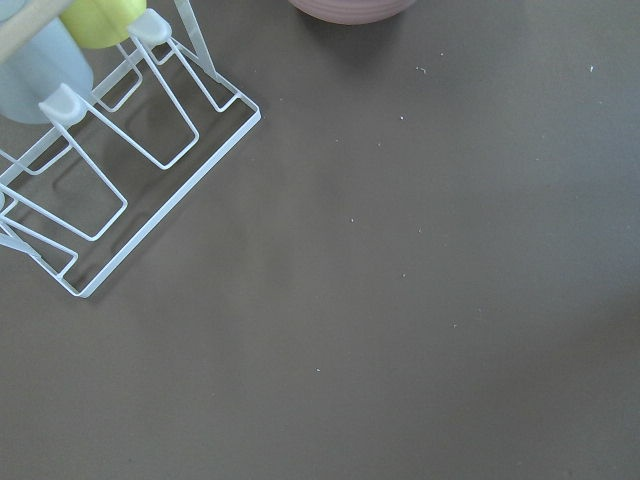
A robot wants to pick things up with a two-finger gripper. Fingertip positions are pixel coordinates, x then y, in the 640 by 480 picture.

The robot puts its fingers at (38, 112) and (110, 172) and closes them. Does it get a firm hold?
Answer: Yes

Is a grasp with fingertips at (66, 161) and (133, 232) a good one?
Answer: No

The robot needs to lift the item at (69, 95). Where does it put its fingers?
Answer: [[62, 163], [77, 89]]

